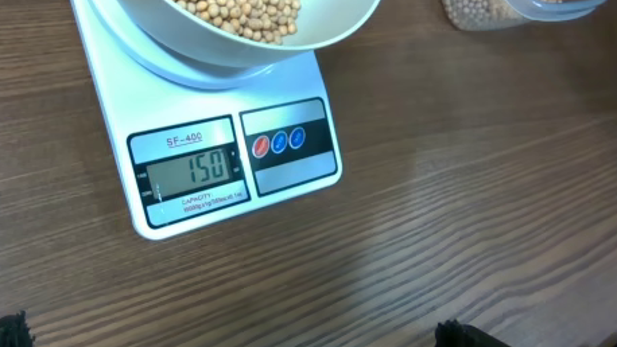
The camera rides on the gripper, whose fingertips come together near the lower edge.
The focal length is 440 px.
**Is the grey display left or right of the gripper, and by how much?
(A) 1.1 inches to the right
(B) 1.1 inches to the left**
(B) 1.1 inches to the left

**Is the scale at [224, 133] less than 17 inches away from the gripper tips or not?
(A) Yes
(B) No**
(A) Yes

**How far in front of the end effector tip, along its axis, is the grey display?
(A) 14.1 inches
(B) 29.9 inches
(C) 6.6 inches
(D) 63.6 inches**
(C) 6.6 inches

